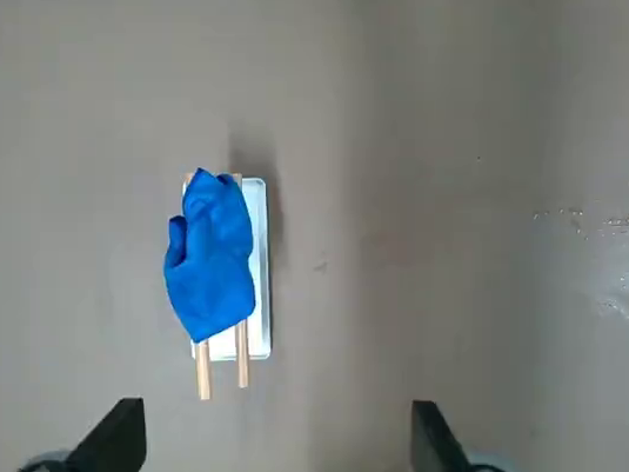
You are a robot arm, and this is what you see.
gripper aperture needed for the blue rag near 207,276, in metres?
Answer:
About 0.081 m, judging by the image.
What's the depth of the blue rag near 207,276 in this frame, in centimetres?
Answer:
Its depth is about 43.4 cm.
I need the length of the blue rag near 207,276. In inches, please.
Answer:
Roughly 6.4 in at its longest.
